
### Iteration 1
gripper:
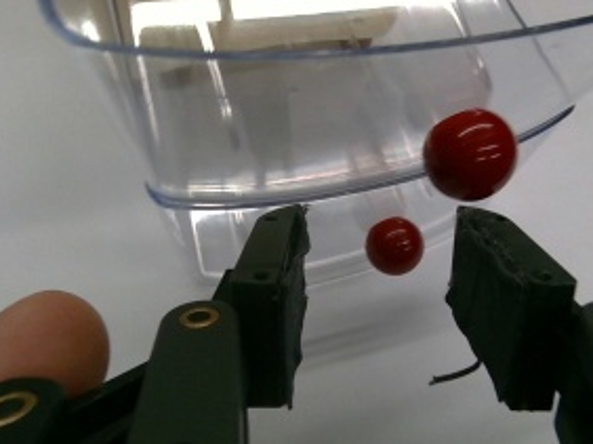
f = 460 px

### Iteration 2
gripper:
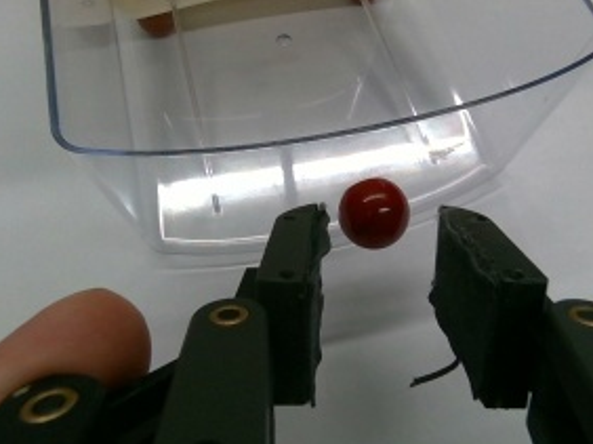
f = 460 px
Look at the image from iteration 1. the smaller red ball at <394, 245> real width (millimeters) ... 17
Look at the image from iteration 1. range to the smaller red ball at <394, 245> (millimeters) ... 135
